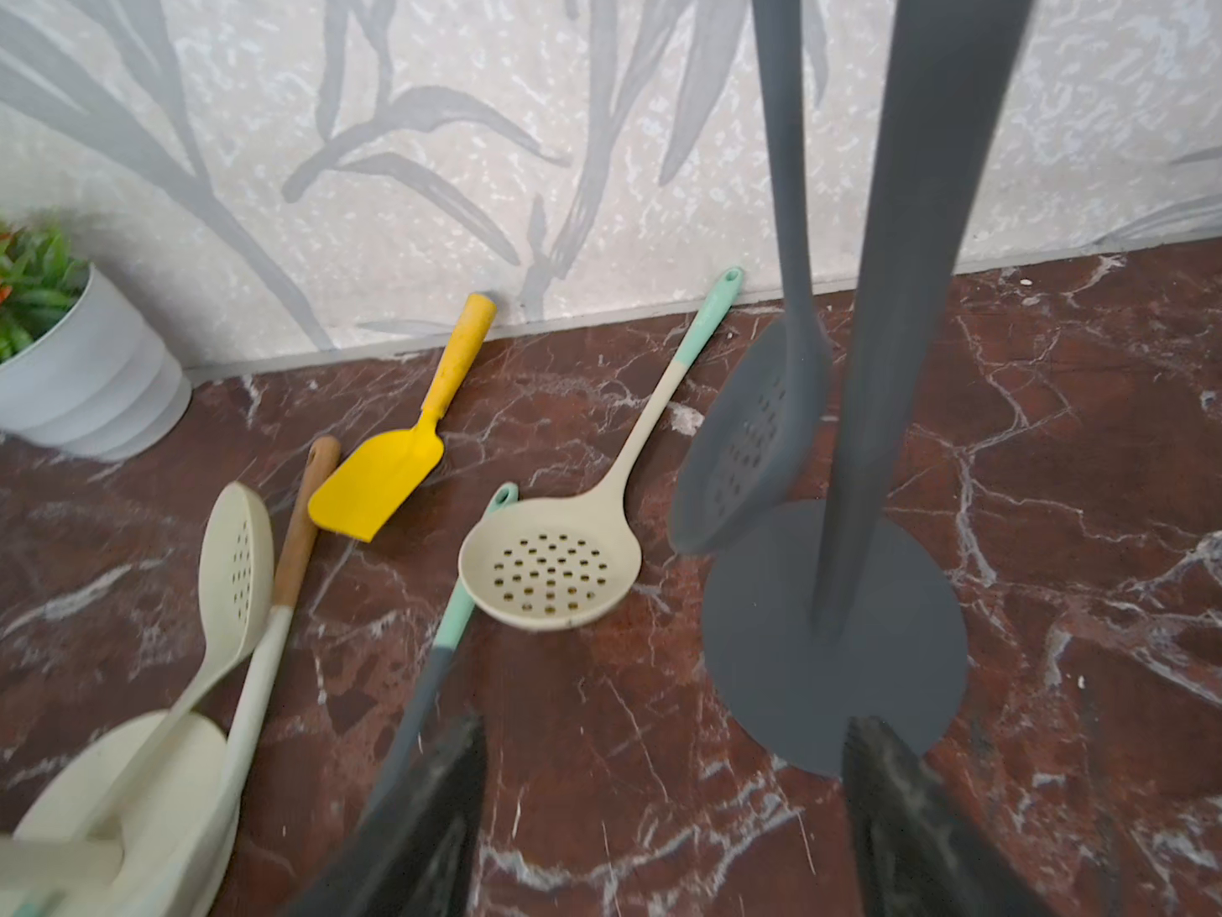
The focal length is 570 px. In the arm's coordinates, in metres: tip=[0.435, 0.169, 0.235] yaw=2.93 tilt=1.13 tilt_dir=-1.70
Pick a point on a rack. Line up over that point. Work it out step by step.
Rack: pixel (885, 347)
Where the gripper would land: (744, 835)
Gap right in the image ≈ 0.054 m
Gap up in the image ≈ 0.077 m
Image right, in the arm's axes = (cos(yaw), sin(yaw)) = (cos(2.93), sin(2.93)) = (-0.978, 0.210)
Image up, in the arm's axes = (-sin(yaw), cos(yaw)) = (-0.210, -0.978)
Move = gap right × image right + gap up × image up = 0.054 × (-0.978, 0.210) + 0.077 × (-0.210, -0.978) = (-0.069, -0.064) m
Goal = tip + move = (0.435, 0.169) + (-0.069, -0.064) = (0.366, 0.105) m
Distance to move = √((-0.069)² + (-0.064)²) = 0.094 m
Lined up to begin with (within 0.02 m)? 0.094 ≥ 0.02, so no
